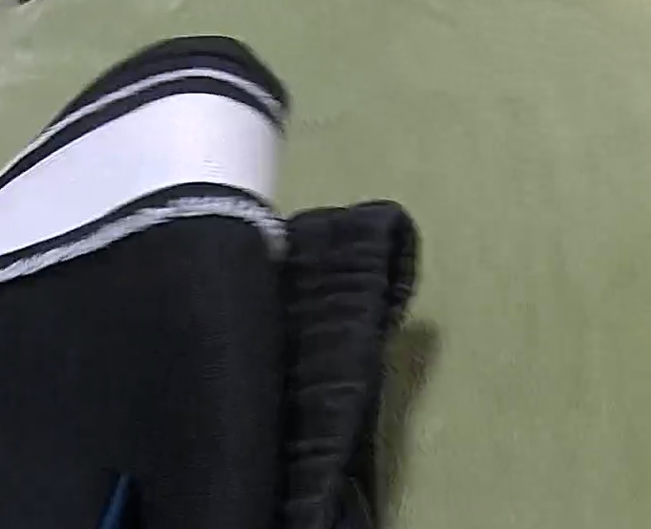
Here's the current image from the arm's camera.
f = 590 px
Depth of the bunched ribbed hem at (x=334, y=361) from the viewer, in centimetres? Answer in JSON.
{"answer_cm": 12.1}
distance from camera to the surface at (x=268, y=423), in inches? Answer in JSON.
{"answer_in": 4.3}
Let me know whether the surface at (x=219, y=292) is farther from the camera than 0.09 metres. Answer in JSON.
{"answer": true}
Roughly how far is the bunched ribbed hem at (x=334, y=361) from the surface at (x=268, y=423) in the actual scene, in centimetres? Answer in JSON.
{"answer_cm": 2.0}
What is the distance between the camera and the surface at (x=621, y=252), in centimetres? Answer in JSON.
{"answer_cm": 17.2}
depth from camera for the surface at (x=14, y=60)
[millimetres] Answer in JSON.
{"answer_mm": 489}
